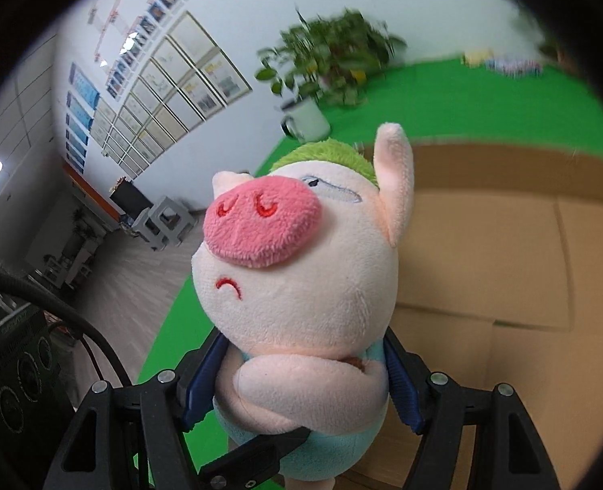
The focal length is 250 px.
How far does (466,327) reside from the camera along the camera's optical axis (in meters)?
0.173

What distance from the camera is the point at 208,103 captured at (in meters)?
1.348

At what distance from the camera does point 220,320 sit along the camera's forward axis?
3.10 inches

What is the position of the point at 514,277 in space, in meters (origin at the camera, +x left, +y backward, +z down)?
(-0.204, -0.169, 0.028)

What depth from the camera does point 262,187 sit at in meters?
0.075

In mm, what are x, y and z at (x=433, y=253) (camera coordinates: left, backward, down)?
(-140, -236, 7)

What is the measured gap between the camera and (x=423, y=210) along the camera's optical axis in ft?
0.909

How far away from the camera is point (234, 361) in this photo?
8.6 cm

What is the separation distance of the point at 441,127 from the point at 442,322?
0.375 m

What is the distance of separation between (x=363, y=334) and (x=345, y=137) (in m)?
0.536

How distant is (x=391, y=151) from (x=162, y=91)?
6.459 ft

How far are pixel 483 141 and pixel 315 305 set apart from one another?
27.4 centimetres

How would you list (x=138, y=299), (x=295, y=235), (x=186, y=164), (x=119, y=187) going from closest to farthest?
(x=295, y=235), (x=186, y=164), (x=138, y=299), (x=119, y=187)

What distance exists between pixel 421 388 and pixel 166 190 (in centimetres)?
308.3

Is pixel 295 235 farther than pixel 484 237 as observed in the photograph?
No

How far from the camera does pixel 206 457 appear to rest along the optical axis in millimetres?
207

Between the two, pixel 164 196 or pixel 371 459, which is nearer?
pixel 371 459

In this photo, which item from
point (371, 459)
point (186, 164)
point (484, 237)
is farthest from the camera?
point (186, 164)

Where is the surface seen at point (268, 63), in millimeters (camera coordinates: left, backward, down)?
(139, -826, -762)

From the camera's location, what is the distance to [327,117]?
67.4 cm

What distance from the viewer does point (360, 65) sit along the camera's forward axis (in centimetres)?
60.0

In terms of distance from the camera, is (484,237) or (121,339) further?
(121,339)

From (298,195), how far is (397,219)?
3.7cm
